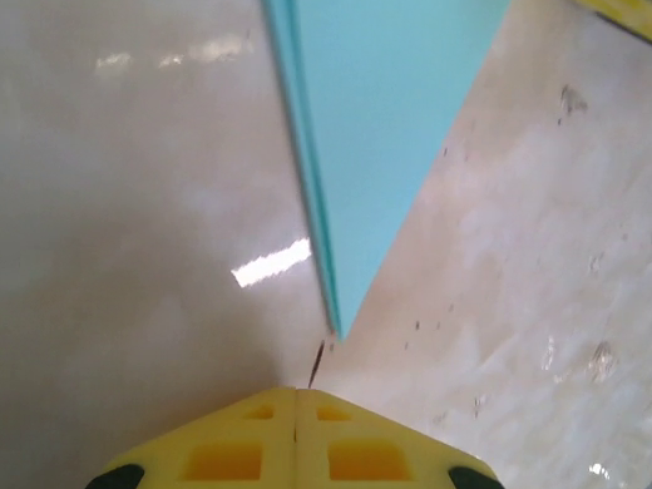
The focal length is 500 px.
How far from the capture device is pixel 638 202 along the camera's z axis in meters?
0.159

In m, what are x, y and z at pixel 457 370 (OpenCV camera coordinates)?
(0.033, 0.032, 0.128)

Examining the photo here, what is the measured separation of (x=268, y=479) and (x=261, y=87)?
56 millimetres

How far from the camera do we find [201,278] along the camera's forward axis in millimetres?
80

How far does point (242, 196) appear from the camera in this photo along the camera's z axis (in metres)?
0.080

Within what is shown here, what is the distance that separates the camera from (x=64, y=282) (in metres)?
0.068

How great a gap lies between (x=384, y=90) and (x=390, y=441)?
59 millimetres

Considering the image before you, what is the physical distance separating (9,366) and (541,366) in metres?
0.141

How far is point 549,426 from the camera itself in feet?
0.552

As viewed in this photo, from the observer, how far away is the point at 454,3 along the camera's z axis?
3.69 inches

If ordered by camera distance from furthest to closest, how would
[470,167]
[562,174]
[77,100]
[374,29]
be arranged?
[562,174] → [470,167] → [374,29] → [77,100]

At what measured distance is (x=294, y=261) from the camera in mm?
90

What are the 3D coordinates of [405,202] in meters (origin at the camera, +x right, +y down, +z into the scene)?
(0.016, -0.009, 0.101)

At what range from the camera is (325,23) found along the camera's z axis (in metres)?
0.080

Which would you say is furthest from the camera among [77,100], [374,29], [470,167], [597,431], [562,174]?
[597,431]

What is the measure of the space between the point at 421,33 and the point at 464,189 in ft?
0.117

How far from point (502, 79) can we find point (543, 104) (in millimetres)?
17

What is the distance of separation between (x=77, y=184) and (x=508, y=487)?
0.161 meters

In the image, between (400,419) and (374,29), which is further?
(400,419)

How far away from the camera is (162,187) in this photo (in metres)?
0.072

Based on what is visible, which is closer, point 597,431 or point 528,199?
point 528,199

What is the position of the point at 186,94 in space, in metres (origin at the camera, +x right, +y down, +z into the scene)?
(-0.020, -0.022, 0.070)

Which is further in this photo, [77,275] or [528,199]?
[528,199]
